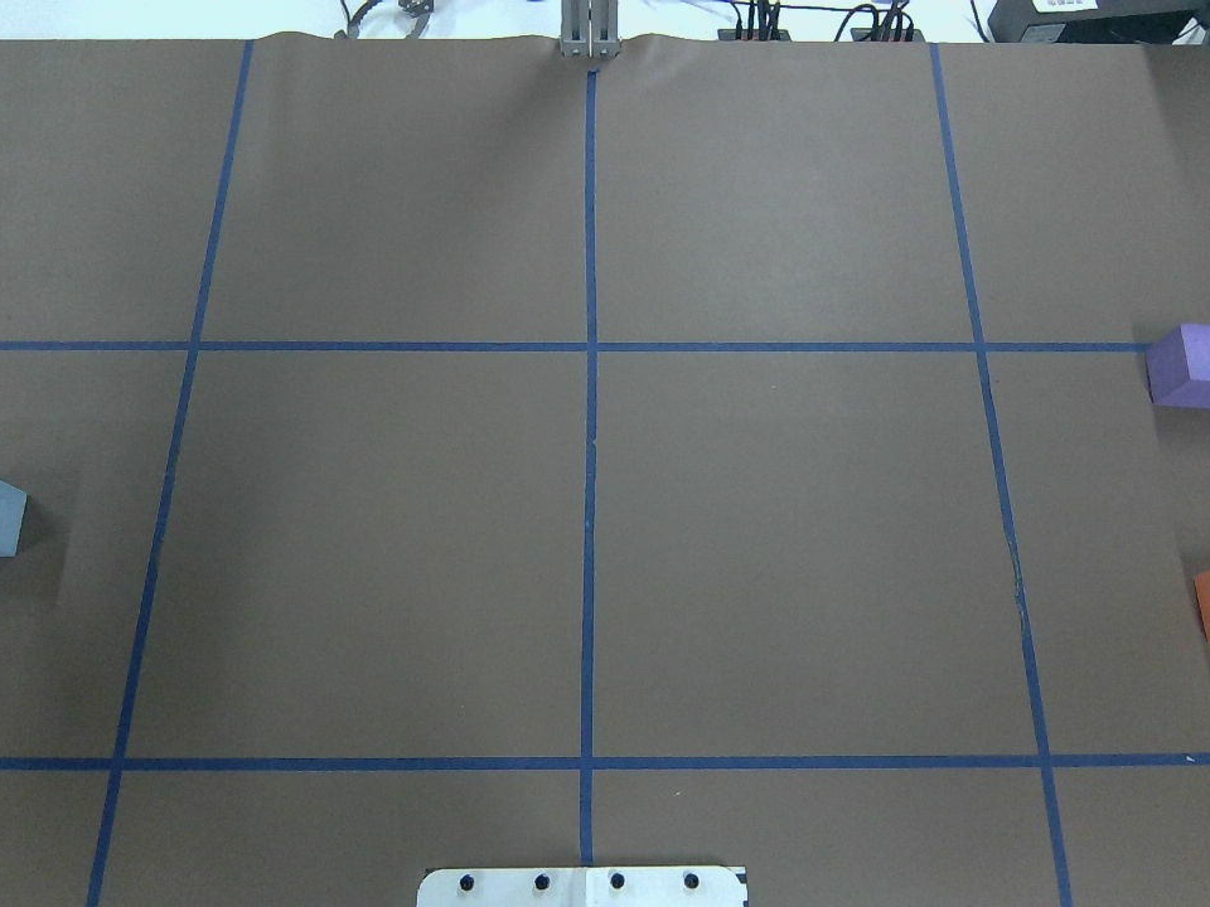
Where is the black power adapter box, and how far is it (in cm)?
(1012, 22), 114.1 cm
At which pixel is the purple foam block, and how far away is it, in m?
(1187, 367), 0.838 m
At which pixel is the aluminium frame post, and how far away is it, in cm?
(589, 29), 98.6 cm
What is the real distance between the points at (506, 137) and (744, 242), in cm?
29.4
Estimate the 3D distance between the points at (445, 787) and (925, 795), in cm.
41.1
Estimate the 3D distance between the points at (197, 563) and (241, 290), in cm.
29.0
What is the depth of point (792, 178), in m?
0.978
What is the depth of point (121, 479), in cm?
84.6
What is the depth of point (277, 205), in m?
0.951
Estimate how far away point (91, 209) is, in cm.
94.5
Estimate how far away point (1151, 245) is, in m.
0.948
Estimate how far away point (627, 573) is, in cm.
82.0
